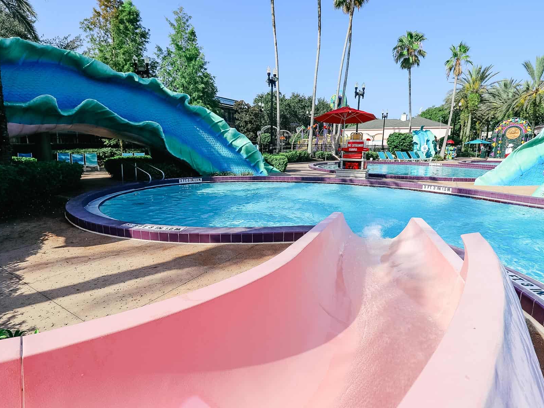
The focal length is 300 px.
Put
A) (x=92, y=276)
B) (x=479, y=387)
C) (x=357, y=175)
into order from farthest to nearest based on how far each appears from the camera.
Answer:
(x=357, y=175)
(x=92, y=276)
(x=479, y=387)

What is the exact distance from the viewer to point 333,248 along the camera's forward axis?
3.95m

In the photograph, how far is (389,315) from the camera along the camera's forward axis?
291 centimetres

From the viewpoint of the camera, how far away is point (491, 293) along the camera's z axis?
141 cm

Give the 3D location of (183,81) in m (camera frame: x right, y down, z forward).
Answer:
(-7.86, -10.86, 26.23)

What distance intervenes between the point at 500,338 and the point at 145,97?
15649 mm

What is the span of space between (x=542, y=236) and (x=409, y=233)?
4.76 meters

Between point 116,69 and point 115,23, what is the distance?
3856mm

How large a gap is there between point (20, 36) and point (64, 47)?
579 cm

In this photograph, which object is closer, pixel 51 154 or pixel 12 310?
pixel 12 310

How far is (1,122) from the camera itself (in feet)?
23.2

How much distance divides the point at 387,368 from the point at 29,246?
18.2 ft

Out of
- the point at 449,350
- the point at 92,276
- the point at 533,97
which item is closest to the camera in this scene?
the point at 449,350

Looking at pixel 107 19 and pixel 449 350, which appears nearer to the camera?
pixel 449 350

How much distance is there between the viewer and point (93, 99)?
11.5m

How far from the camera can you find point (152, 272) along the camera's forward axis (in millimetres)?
3851

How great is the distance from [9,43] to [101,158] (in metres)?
13.1

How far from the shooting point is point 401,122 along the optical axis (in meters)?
55.0

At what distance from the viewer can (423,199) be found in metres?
11.2

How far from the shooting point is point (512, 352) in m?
1.04

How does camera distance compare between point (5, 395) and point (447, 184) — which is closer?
point (5, 395)

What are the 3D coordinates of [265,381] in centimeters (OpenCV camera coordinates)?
(-5, 118, 199)

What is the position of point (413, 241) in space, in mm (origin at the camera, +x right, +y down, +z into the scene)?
(2069, 545, 4482)
